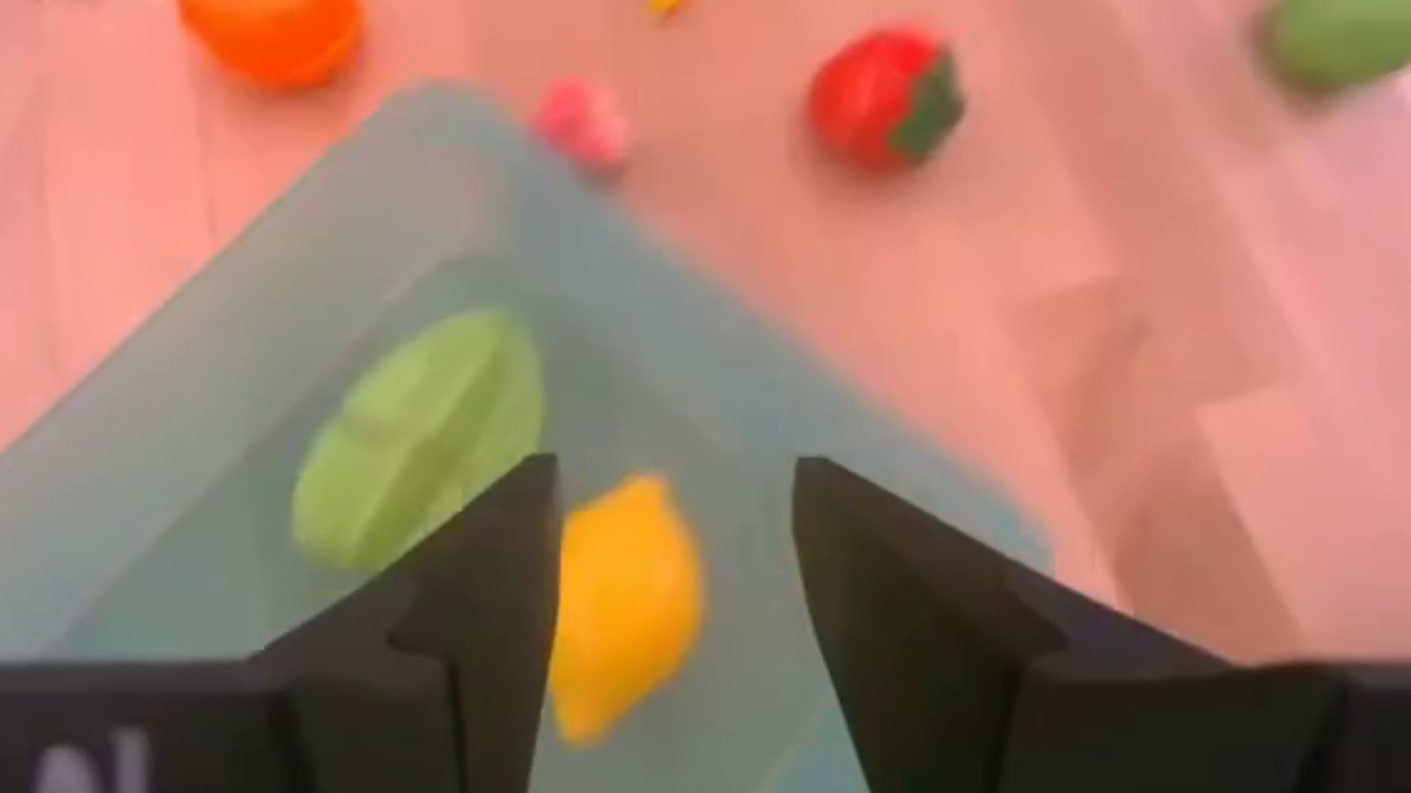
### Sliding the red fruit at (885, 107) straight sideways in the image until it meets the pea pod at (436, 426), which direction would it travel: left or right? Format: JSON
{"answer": "left"}

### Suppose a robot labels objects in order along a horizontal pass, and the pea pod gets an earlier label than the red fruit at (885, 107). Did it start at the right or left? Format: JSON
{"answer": "left"}

